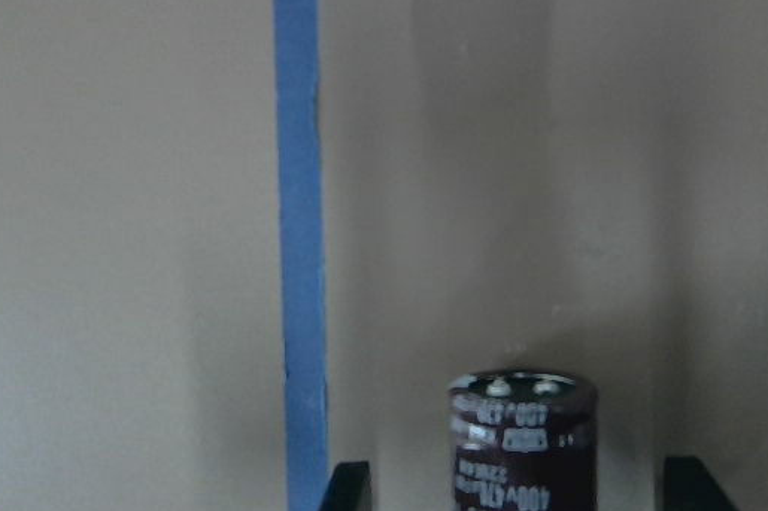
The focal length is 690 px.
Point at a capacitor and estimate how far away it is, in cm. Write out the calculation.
Pixel: (521, 422)
Opposite edges: (454, 484), (595, 484)
Size in pixels = 595 - 454 = 141 px
Real size ≈ 2.7 cm
Depth = focal length * real size / size in pixels = 690 * 2.7 / 141 = 13.2 cm
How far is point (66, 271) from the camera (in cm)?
15.9
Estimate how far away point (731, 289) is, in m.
0.150
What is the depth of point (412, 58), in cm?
15.2
